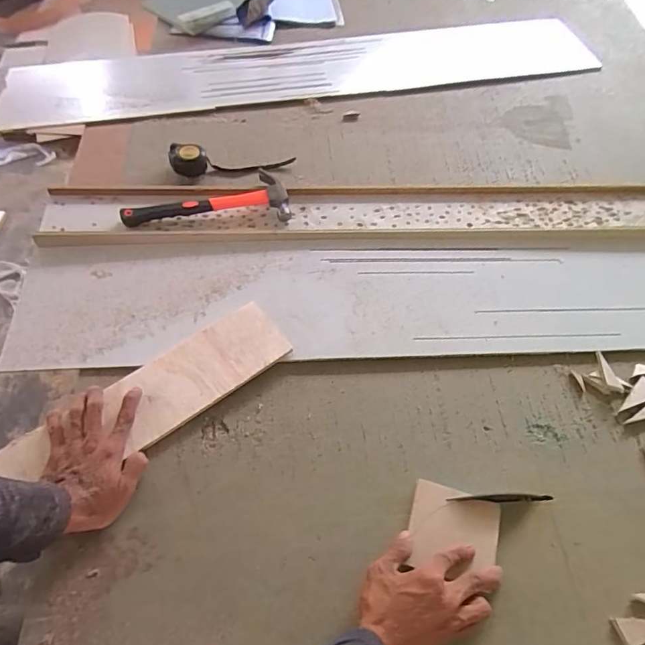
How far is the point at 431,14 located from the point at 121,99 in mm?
730

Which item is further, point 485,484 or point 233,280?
point 233,280

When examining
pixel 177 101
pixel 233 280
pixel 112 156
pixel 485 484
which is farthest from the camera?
pixel 177 101

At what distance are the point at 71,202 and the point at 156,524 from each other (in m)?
0.540

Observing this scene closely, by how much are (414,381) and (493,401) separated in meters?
0.110

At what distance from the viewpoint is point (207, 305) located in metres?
0.700

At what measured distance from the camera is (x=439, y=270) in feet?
2.474

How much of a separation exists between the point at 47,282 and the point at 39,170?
5.056 ft

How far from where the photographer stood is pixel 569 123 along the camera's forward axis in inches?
38.68

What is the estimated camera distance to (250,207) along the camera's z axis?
0.791 m

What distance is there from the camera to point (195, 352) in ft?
2.128

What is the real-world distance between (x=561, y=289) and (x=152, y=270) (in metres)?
0.630

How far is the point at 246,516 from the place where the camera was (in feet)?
1.783

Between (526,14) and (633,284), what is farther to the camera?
(526,14)

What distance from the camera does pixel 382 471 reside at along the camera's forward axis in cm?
58.5

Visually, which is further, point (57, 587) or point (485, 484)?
point (485, 484)

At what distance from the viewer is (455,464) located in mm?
593

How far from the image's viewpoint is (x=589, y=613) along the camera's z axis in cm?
50.1

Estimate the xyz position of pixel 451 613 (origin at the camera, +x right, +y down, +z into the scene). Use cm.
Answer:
(12.6, 28.5, 44.8)

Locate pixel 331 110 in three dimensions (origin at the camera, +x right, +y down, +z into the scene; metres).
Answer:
(0.018, -0.421, 0.982)

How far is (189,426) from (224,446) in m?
0.054

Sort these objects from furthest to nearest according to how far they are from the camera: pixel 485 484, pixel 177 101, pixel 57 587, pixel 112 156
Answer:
1. pixel 177 101
2. pixel 112 156
3. pixel 485 484
4. pixel 57 587

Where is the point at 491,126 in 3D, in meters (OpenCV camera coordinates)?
(0.336, -0.388, 0.976)
